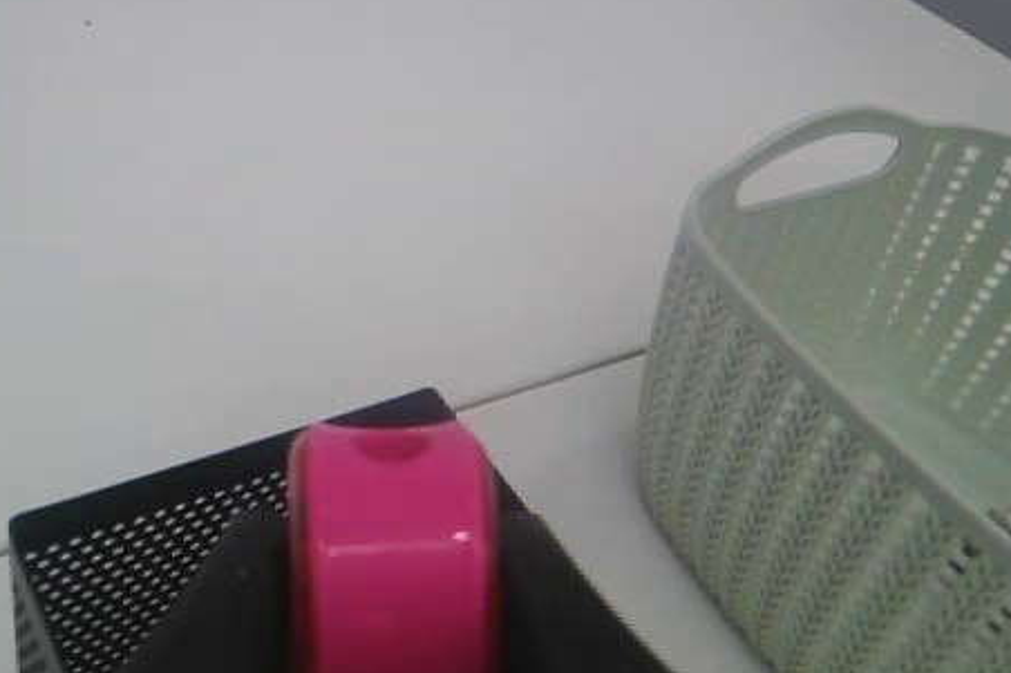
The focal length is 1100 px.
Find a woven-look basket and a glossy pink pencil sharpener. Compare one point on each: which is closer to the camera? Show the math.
Woven-look basket: pixel (810, 488), depth ≈ 23.7 cm
Glossy pink pencil sharpener: pixel (394, 504), depth ≈ 10.6 cm
Depths: 10.6 < 23.7
Closer: glossy pink pencil sharpener
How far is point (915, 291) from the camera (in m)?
0.354
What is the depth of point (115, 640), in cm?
15.6
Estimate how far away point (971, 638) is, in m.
0.212
